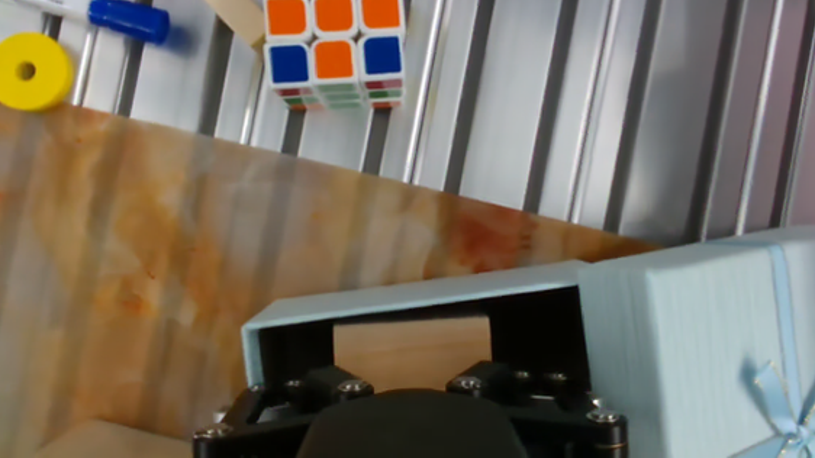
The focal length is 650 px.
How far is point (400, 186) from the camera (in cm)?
31.1
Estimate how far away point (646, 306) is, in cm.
21.9
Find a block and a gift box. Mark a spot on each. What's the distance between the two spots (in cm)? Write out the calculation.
Block: pixel (406, 354), depth ≈ 25.0 cm
Gift box: pixel (730, 321), depth ≈ 23.4 cm
Offset in the image plane ≈ 11.7 cm
Depth offset = 25.0 - 23.4 = 1.6 cm
Straight-line distance = √(offset in the image plane² + depth offset²) = √(11.7² + 1.6²) = 11.8 cm
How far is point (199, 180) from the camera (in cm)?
30.8
